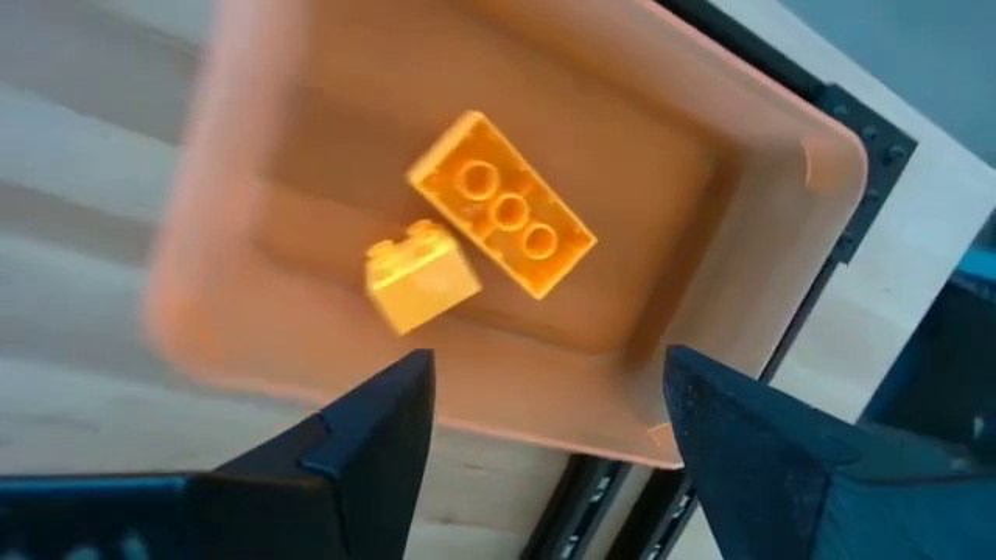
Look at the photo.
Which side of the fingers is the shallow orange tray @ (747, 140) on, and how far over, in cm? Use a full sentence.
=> For the fingers to line up with the shallow orange tray @ (747, 140), the hand should shift 8.4 cm right.
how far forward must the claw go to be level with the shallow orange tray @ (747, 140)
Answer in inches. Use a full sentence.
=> Measured along the approach axis, the fingertips are short of the shallow orange tray @ (747, 140) by 4.4 in.
